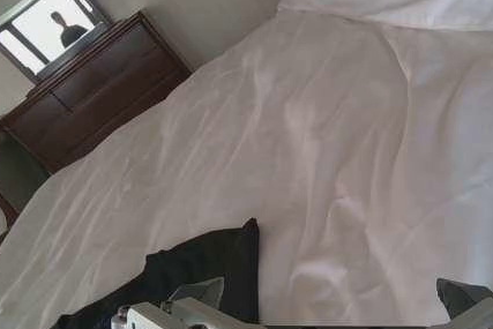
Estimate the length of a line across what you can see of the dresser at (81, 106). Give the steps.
Physical span ≈ 112.5 cm
Edges: (27, 149), (165, 41)
Apparent span = sqrt((165 - 27)^2 + (149 - 41)^2) = 175 px
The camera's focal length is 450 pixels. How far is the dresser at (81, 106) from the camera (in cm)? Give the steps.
Depth = focal length * physical span / apparent span = 450 * 112.5 / 175 = 289.3 cm
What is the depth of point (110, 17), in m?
3.14
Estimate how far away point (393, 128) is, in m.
0.54
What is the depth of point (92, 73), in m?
2.82
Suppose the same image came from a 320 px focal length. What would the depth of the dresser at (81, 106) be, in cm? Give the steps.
Depth = focal length * physical span / apparent span = 320 * 112.5 / 175 = 205.7 cm
